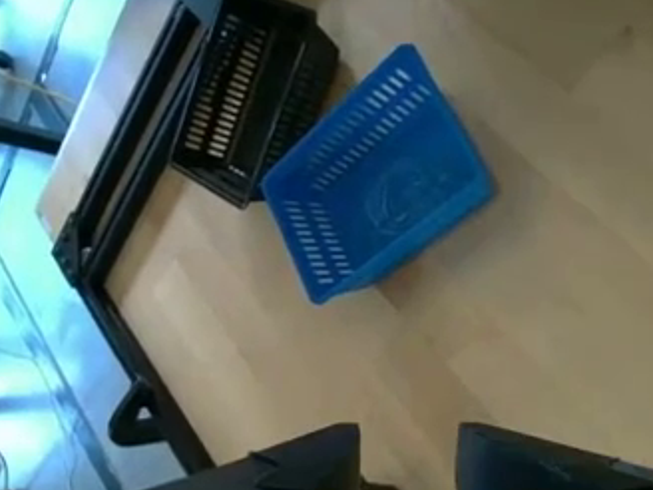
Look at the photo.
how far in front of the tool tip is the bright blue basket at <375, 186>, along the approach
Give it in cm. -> Around 42.2 centimeters.
